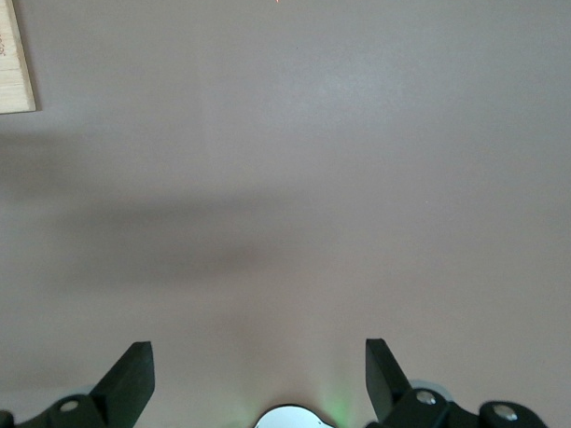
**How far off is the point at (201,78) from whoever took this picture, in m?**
0.585

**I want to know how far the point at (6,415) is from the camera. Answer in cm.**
9.9

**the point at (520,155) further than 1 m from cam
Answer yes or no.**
no

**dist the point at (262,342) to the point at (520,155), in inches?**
22.3

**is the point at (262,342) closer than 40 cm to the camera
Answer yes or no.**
no

